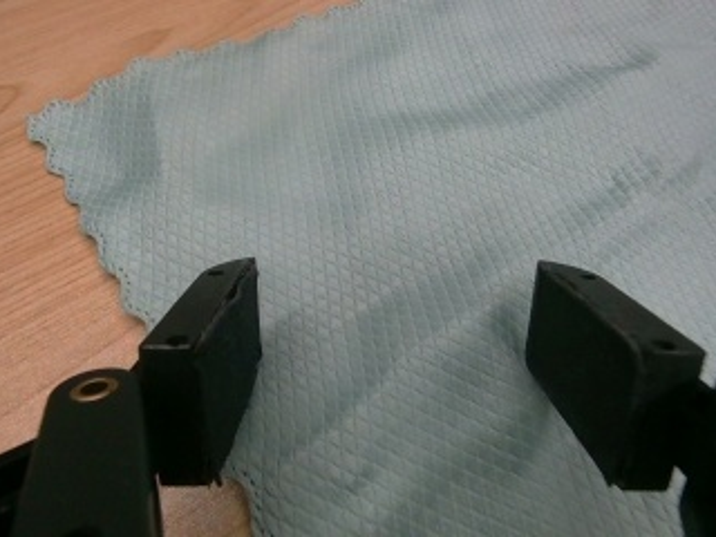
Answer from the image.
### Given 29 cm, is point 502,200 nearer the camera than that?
yep

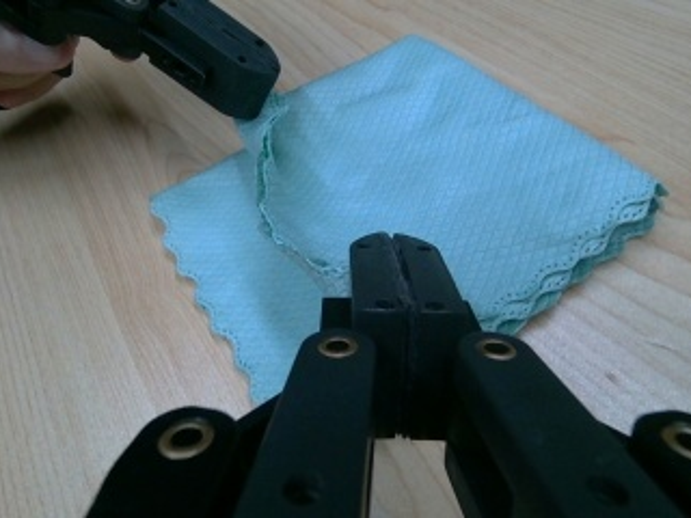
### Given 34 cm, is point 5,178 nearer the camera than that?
yep

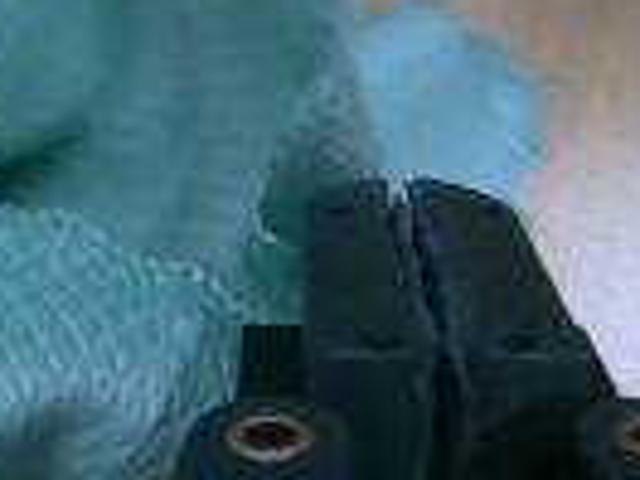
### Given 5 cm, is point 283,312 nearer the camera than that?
nope

